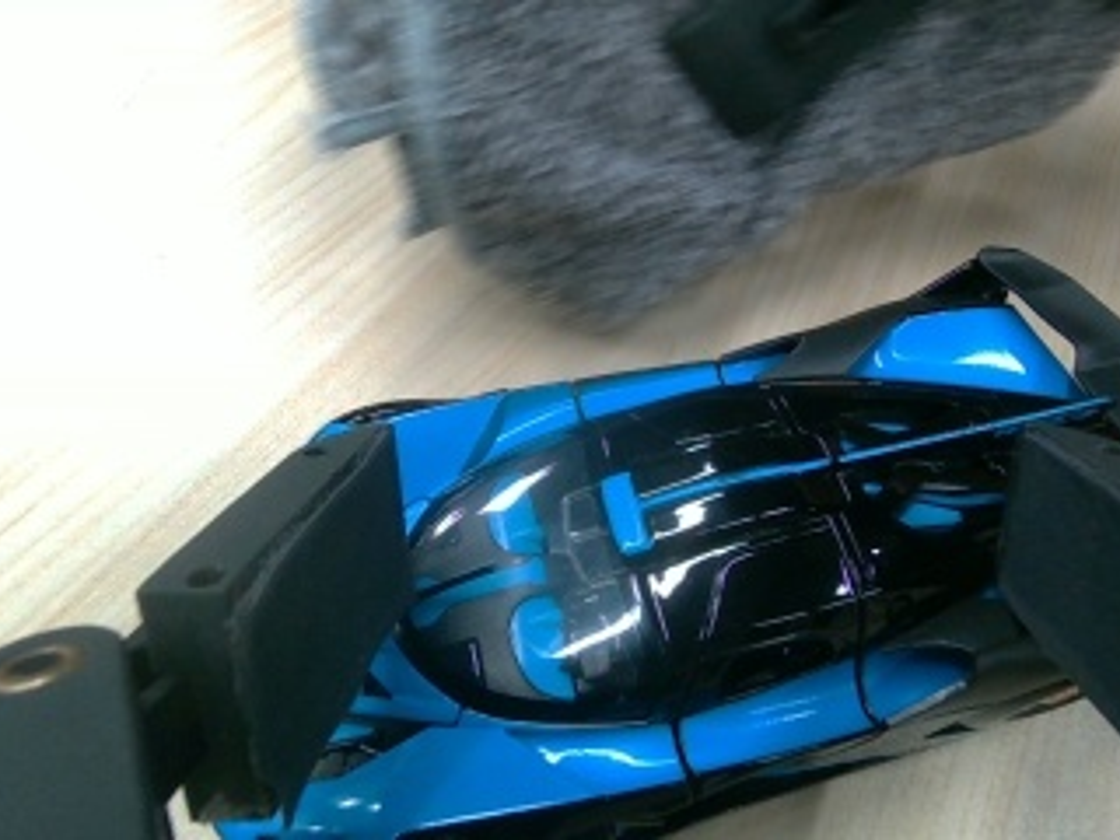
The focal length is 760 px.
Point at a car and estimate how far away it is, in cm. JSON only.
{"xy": [708, 624], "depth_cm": 9.3}
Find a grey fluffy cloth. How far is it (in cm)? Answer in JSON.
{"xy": [582, 169], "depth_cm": 13.2}
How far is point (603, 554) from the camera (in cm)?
9.7
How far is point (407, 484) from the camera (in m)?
0.111
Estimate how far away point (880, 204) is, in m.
0.194
